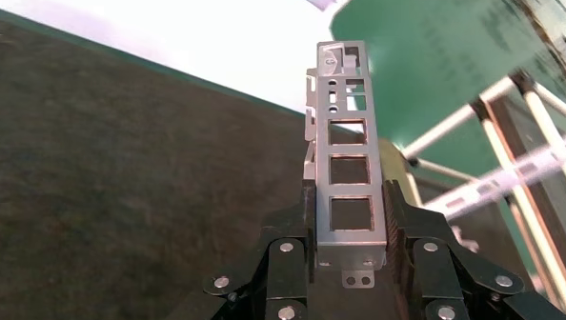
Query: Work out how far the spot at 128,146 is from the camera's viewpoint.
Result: The camera's distance to the spot at 128,146 comes out to 26.7 centimetres.
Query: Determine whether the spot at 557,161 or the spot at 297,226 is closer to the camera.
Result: Of the spot at 557,161 and the spot at 297,226, the shallower in depth is the spot at 297,226.
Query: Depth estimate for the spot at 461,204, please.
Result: The distance from the camera to the spot at 461,204 is 50.1 centimetres.
